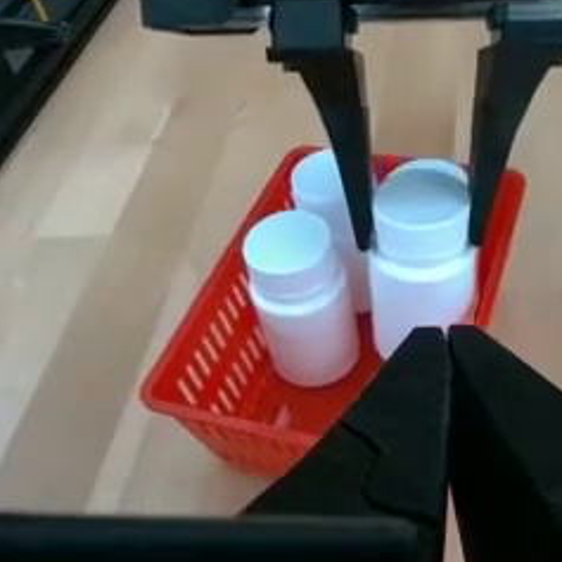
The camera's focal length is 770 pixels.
Since the basket at pixel (x=259, y=399) won't move, the white cap at pixel (x=423, y=198) must go to the left in the image to meet it.
Toward the white cap at pixel (x=423, y=198), the basket at pixel (x=259, y=399) must move in the image in this vertical direction: up.
